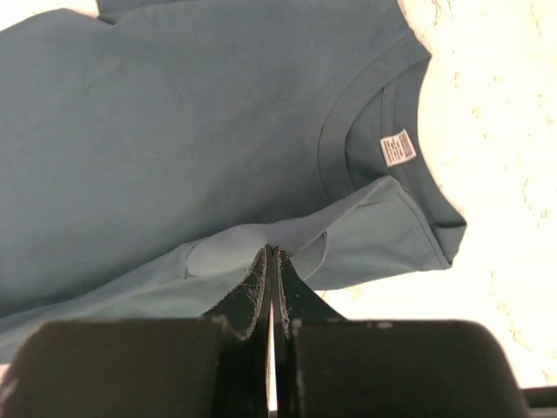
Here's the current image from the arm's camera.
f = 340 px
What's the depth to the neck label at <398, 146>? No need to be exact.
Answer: It's 31 centimetres away.
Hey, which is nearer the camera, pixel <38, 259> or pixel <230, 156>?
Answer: Pixel <230, 156>, I think.
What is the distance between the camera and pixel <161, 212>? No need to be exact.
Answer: Pixel <161, 212> sits about 36 centimetres away.
